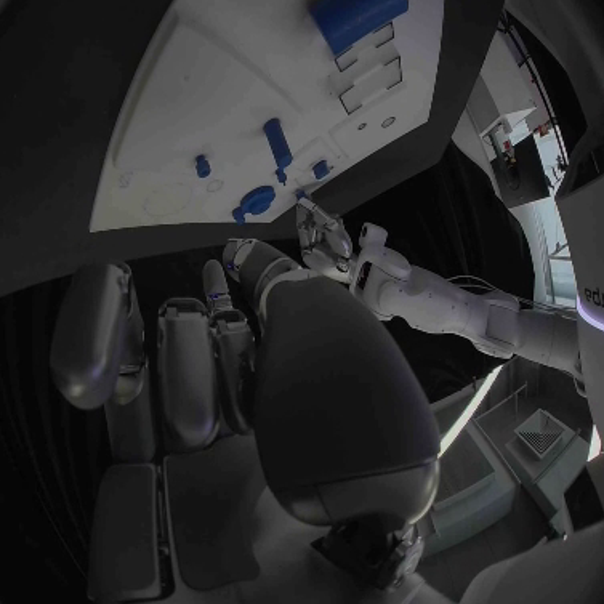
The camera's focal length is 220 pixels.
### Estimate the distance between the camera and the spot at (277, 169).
0.284 meters

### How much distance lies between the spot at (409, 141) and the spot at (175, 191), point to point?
0.462 meters

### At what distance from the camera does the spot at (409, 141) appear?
0.395 meters

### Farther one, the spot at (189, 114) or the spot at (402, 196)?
the spot at (402, 196)

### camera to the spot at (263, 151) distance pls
0.226 meters

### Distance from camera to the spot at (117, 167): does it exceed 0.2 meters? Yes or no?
no

